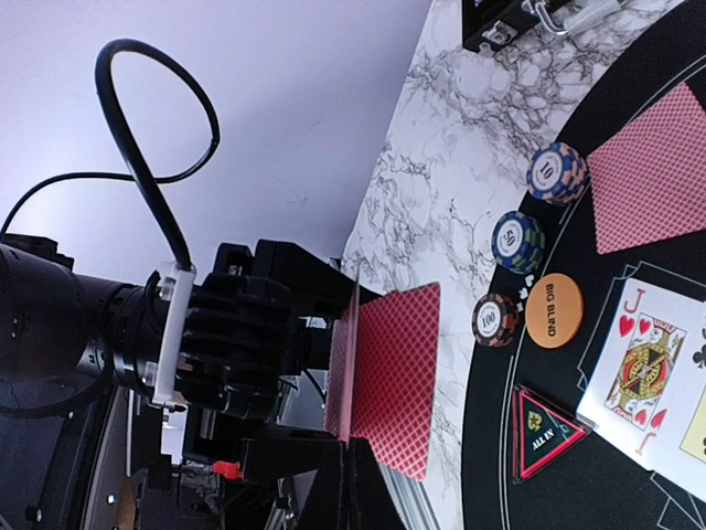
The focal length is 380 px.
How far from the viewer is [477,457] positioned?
25.8 centimetres

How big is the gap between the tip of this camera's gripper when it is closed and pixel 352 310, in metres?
0.089

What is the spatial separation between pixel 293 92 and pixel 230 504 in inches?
127.60

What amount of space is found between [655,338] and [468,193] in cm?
22.7

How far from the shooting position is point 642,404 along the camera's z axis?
0.147 m

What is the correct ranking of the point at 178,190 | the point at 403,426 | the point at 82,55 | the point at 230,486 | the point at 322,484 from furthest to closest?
the point at 230,486 → the point at 178,190 → the point at 82,55 → the point at 403,426 → the point at 322,484

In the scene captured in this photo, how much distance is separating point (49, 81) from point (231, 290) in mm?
654

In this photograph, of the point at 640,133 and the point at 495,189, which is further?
the point at 495,189

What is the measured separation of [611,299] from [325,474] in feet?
0.635

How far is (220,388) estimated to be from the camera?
0.270 ft

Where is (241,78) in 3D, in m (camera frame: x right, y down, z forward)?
(-0.160, -0.286, 0.533)

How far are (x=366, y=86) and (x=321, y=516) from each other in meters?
0.616

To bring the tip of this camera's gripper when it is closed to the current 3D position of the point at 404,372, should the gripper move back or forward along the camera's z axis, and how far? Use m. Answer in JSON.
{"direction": "forward", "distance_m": 0.032}

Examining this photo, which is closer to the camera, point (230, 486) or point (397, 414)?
point (397, 414)

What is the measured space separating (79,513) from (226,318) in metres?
5.388

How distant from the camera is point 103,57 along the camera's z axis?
0.258 ft

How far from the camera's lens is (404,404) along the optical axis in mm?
120

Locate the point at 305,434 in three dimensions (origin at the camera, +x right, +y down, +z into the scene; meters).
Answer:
(-0.018, 0.079, 0.164)

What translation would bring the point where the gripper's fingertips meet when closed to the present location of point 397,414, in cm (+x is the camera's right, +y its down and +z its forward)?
(1.7, 0.0, 2.9)

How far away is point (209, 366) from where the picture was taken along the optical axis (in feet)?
0.269

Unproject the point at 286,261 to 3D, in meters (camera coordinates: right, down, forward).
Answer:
(-0.026, -0.001, 0.170)

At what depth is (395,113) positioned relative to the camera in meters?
0.554

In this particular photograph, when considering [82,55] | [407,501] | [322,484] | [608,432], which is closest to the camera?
[322,484]

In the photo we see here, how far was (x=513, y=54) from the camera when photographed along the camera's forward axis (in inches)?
11.68

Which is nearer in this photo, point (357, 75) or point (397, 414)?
point (397, 414)

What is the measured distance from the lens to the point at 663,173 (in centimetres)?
15.5

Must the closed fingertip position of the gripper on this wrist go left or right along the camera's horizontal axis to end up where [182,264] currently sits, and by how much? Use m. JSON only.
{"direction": "left", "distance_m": 0.047}
